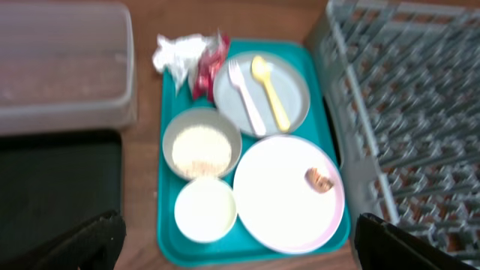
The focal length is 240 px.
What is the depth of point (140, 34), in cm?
50.2
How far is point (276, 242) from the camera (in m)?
0.37
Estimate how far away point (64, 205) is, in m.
0.35
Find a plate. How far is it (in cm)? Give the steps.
Location: (290, 216)
Endpoints: (278, 136), (300, 253)
Size in pixels = sqrt((300 - 278)^2 + (253 - 136)^2) = 119 px
Physical size: about 18.8 cm
Distance from the camera = focal length * physical size / size in pixels = 240 * 18.8 / 119 = 37.9 cm
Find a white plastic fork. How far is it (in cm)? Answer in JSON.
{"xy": [235, 75], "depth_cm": 47.9}
